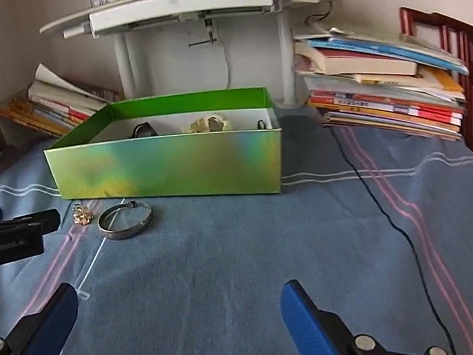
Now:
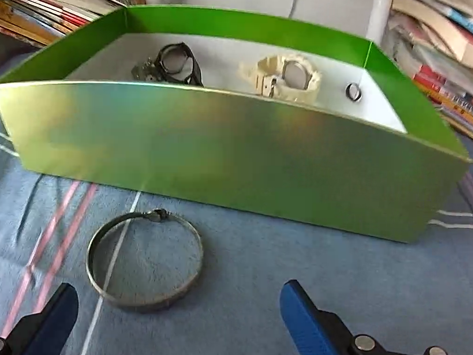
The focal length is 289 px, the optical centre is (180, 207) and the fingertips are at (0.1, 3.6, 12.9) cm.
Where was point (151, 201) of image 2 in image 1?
[130, 200]
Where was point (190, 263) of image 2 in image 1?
[145, 217]
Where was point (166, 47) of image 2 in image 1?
[137, 126]
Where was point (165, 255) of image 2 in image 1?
[135, 217]
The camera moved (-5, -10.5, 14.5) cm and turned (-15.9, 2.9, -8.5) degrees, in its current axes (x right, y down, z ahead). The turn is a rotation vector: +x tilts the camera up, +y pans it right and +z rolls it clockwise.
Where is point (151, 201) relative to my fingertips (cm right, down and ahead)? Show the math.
In image 1: (130, 200)
Lens distortion: small
Corrected for the turn = (130, 200) rotated by (15.9, -2.9, 8.5) degrees = (120, 108)
Shift in y = 108 − 201 = -93 px
Pixels from centre = 108 − 207 = -99 px
Depth = (focal length × move down − pixels from centre × move ahead) / shift = (289 × (-10.5) − (-99) × 14.5) / (-93) = (-3034.5 − (-1435.5)) / (-93) = -1599 / (-93) = 17.2 cm
Right of the camera = (x − centre x) × depth / focal length = (151 − 180) × 17.2 / 289 = -1.7 cm
Down from the camera = (y − centre y) × depth / focal length = (201 − 207) × 17.2 / 289 = -0.4 cm
From the fingertips = (right, down, depth) − fingertips = (-1.7, -0.4, 17.2) − (0.1, 3.6, 12.9) = (-1.8, -4.0, 4.3) cm
Is that point where the fingertips would close? no
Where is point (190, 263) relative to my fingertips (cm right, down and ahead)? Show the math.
In image 1: (145, 217)
Lens distortion: small
Corrected for the turn = (145, 217) rotated by (15.9, -2.9, 8.5) degrees = (134, 129)
Shift in y = 129 − 263 = -134 px
Pixels from centre = 129 − 207 = -78 px
Depth = (focal length × move down − pixels from centre × move ahead) / shift = (289 × (-10.5) − (-78) × 14.5) / (-134) = (-3034.5 − (-1131)) / (-134) = -1903.5 / (-134) = 14.2 cm
Right of the camera = (x − centre x) × depth / focal length = (190 − 180) × 14.2 / 289 = 0.5 cm
Down from the camera = (y − centre y) × depth / focal length = (263 − 207) × 14.2 / 289 = 2.8 cm
From the fingertips = (right, down, depth) − fingertips = (0.5, 2.8, 14.2) − (0.1, 3.6, 12.9) = (0.4, -0.8, 1.3) cm
Is that point where the fingertips would close? maybe
